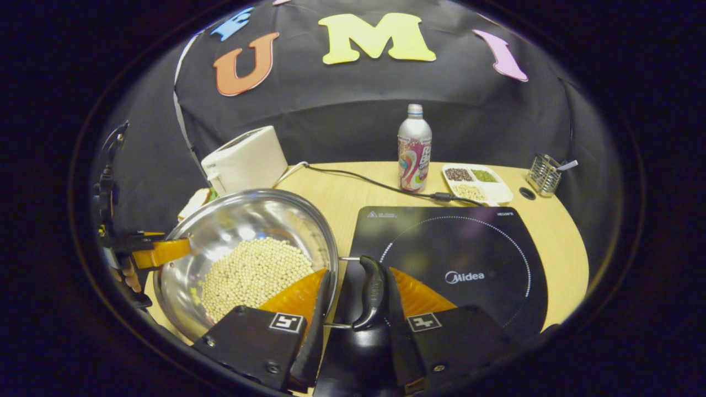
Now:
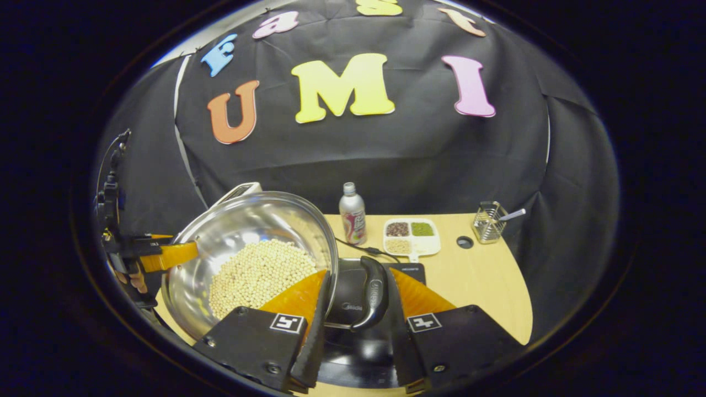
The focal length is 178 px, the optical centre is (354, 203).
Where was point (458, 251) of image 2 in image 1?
[525, 201]
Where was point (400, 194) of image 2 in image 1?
[444, 145]
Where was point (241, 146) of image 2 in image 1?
[251, 94]
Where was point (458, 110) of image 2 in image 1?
[496, 69]
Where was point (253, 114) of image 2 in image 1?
[269, 62]
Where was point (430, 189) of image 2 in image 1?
[474, 142]
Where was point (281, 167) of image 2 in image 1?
[301, 113]
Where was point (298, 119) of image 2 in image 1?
[325, 60]
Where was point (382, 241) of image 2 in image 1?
[448, 186]
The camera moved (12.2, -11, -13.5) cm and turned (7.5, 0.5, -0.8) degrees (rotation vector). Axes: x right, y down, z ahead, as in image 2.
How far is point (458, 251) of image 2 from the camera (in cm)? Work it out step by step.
Same point in image 1: (525, 201)
Lens distortion: too large to triangulate
Depth by eye: about 40.3 cm
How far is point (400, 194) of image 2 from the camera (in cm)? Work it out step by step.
Same point in image 1: (444, 145)
Lens distortion: too large to triangulate
Depth by eye: about 67.9 cm
